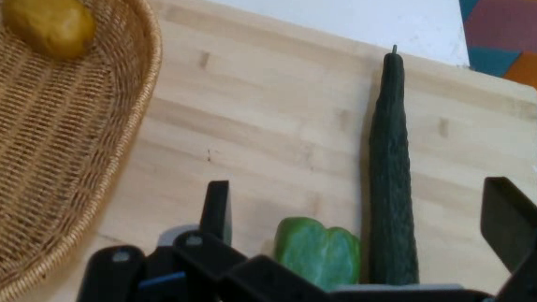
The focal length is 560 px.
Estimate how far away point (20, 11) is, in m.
0.53
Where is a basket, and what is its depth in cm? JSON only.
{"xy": [131, 75], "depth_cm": 54.6}
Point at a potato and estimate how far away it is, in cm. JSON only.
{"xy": [48, 17], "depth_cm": 52.0}
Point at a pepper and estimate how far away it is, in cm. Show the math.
Position in the image: (317, 250)
Opposite edges: (274, 241), (359, 266)
Apparent size = √((359 − 274)² + (266 − 241)²) = 89 px
Actual size ≈ 6.5 cm
Depth = focal length × actual size / apparent size = 560 × 6.5 / 89 = 40.9 cm
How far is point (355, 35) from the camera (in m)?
0.64
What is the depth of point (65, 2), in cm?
53.1
